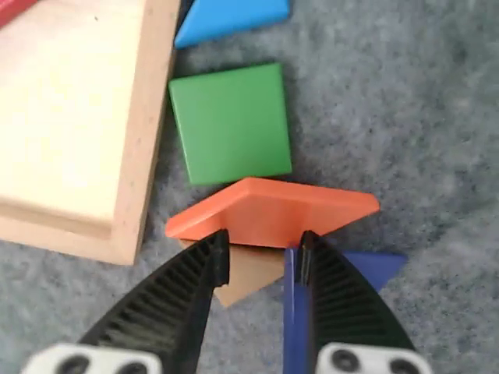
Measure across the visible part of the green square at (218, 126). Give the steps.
Actual size ≈ 3.5 cm
Opposite edges: (179, 133), (285, 117)
Apparent size = √((285 − 179)² + (133 − 117)²) = 107 px
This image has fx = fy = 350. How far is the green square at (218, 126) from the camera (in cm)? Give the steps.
Distance from the camera = focal length × actual size ÷ apparent size = 350 × 3.5 ÷ 107 = 11.4 cm
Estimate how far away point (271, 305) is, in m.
0.147
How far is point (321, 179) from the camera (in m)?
0.131
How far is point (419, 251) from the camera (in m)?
0.139
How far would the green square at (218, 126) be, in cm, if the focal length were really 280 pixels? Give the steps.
Distance from the camera = focal length × actual size ÷ apparent size = 280 × 3.5 ÷ 107 = 9.2 cm
